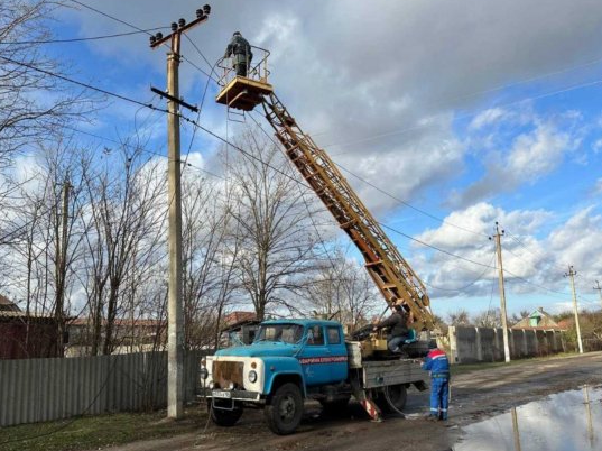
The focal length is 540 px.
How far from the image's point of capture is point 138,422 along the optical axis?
11.4 metres

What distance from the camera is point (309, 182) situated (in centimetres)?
1533

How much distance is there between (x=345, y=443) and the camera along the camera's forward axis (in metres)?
9.32

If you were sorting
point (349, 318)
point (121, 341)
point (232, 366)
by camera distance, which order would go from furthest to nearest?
point (349, 318), point (121, 341), point (232, 366)

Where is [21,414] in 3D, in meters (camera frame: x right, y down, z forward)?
(-5.90, 3.99, 11.22)

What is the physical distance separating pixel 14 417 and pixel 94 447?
308 centimetres

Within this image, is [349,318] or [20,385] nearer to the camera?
[20,385]

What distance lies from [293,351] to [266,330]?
43.9 inches

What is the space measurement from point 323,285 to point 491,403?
9.46m

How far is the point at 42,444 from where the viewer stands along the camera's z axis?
9312mm

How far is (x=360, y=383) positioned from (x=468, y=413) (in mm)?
2797

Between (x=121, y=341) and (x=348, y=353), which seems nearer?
(x=348, y=353)

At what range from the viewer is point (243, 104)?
47.3ft

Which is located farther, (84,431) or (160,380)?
(160,380)

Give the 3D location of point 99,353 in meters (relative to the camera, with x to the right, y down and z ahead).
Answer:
(-5.39, 3.43, 14.22)

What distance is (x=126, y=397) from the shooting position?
13245mm

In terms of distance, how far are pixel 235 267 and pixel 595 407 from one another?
1092 cm

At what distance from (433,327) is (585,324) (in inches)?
2621

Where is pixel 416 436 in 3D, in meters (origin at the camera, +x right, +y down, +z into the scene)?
(2.12, 3.88, 9.80)

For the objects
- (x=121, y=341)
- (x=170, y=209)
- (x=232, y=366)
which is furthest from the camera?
(x=121, y=341)

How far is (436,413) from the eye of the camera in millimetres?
11637

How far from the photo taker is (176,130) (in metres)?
12.5

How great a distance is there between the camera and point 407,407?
1407cm
